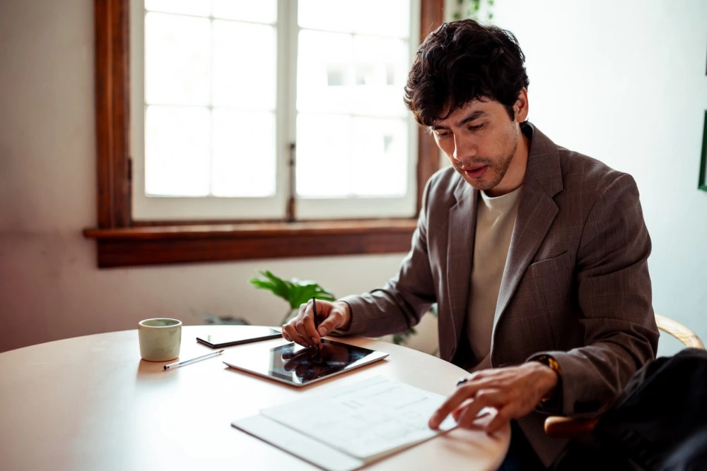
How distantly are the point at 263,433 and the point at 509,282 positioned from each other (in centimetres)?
69

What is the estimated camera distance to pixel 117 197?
2.42 m

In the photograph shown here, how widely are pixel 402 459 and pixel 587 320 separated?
1.91 ft

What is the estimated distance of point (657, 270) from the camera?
200 cm

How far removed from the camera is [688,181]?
1865mm

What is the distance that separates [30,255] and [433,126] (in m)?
1.62

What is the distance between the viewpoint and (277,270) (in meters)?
2.67

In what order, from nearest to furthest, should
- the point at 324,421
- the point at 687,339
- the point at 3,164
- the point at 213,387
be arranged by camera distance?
the point at 324,421
the point at 213,387
the point at 687,339
the point at 3,164

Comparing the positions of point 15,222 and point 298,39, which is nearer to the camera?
point 15,222

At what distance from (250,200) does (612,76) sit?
1465 mm

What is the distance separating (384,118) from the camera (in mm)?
2949

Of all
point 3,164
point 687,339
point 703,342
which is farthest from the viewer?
point 3,164

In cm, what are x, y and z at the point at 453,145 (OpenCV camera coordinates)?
(23, -21, 150)

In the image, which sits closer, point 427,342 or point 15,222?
point 15,222

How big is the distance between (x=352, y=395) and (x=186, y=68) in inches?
73.9

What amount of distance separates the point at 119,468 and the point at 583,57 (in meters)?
2.09

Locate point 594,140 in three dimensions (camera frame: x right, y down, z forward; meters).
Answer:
(0.85, -0.34, 2.26)

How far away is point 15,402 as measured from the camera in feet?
3.43

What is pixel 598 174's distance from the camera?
4.58ft

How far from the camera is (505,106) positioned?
145cm

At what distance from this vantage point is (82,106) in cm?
234

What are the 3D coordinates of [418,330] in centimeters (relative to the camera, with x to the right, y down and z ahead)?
(30, 44, 296)
